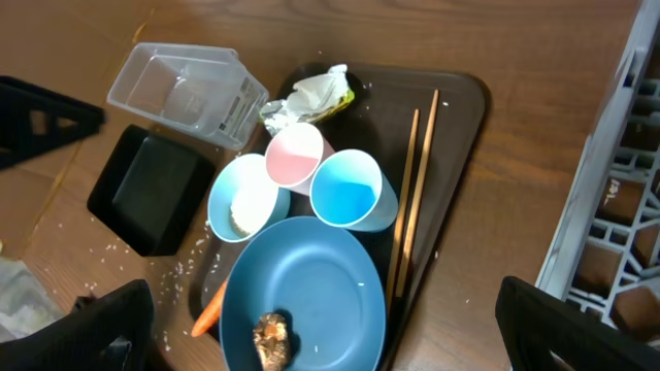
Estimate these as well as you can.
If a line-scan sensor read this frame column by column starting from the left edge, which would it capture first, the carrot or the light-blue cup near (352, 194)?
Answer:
the carrot
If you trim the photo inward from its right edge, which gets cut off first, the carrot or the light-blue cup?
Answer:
the light-blue cup
